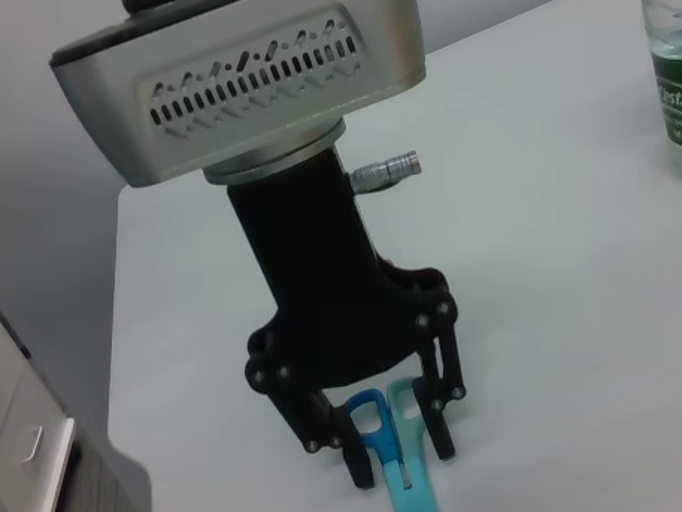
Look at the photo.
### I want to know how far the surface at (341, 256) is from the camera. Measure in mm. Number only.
340

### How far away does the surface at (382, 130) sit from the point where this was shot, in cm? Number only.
75.5

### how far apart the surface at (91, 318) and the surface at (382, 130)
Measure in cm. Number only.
40.7

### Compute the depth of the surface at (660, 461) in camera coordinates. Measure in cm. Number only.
35.6

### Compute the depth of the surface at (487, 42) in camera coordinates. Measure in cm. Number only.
84.8

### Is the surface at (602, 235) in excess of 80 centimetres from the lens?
no

